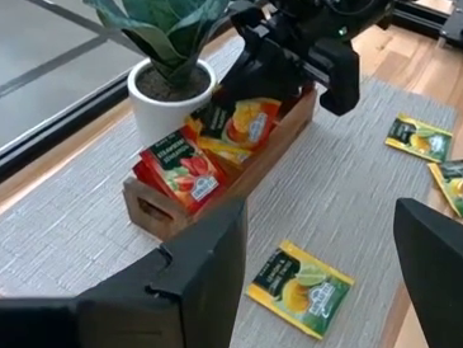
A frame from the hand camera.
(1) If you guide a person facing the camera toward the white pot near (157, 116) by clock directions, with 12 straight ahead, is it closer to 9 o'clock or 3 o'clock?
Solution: 3 o'clock
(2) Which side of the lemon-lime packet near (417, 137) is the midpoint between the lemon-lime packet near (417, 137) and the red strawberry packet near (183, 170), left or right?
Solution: left
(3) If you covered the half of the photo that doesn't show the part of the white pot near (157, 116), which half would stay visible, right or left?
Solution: left
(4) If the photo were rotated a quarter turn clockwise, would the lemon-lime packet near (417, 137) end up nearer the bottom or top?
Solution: bottom
